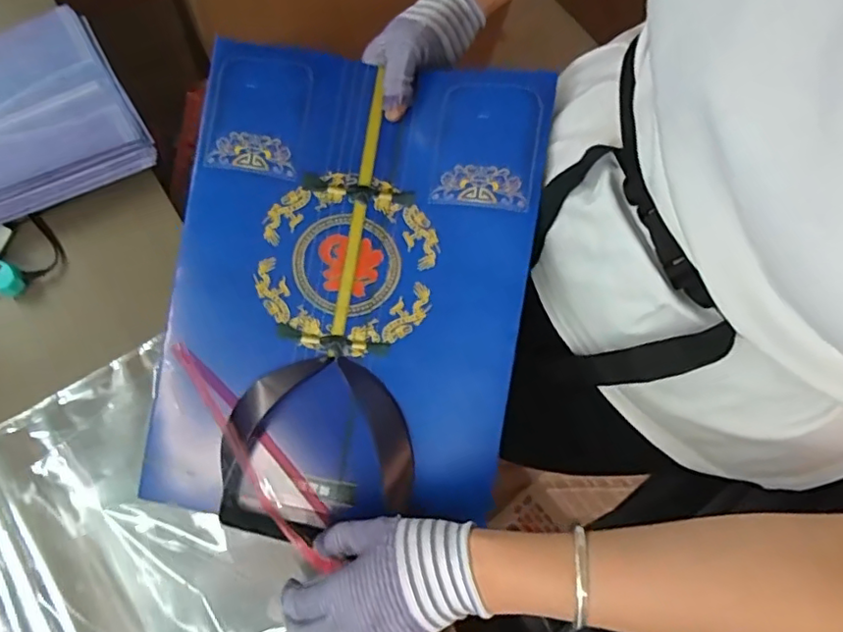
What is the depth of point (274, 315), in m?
0.452
